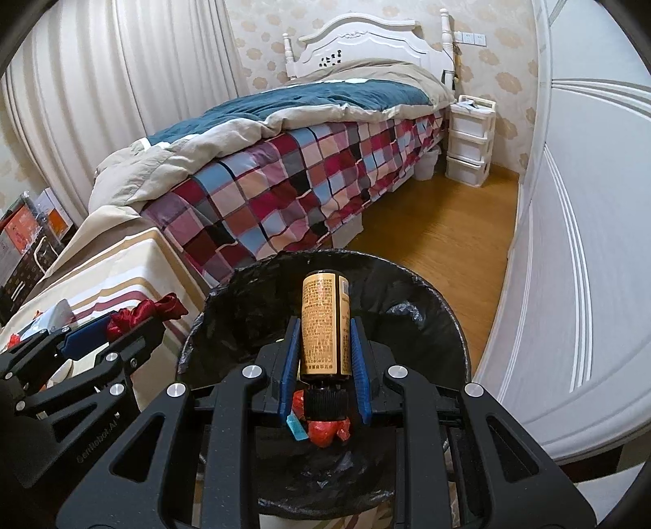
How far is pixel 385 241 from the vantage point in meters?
1.152

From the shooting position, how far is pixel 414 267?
1.013 m

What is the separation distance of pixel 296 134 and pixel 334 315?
596mm

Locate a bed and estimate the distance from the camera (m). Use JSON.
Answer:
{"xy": [309, 163], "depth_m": 0.637}

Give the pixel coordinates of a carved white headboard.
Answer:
(366, 45)

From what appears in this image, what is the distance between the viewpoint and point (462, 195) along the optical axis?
1357 millimetres

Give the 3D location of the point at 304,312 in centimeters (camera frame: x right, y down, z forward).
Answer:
(-1.0, 2.4, 11.8)

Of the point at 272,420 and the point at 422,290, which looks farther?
the point at 422,290

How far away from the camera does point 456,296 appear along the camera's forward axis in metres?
0.878

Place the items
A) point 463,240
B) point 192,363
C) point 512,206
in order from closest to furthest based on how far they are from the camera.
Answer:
point 192,363, point 463,240, point 512,206

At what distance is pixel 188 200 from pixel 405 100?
3.073 feet

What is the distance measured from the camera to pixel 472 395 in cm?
6.1

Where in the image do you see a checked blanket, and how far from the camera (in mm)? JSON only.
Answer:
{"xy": [293, 195], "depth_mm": 629}

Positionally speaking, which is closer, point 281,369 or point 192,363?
point 281,369

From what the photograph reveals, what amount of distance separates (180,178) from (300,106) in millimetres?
350

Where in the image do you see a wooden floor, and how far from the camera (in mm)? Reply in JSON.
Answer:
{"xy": [440, 240], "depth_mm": 1109}

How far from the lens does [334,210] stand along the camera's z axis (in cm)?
77.7

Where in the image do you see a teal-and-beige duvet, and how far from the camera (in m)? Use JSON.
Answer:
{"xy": [285, 110], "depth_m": 0.527}

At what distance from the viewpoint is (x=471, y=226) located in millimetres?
1148

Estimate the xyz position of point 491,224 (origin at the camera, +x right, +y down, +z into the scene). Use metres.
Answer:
(0.891, -0.207, 1.137)

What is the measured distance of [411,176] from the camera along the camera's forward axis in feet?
5.056

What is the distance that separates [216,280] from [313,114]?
47.1 centimetres
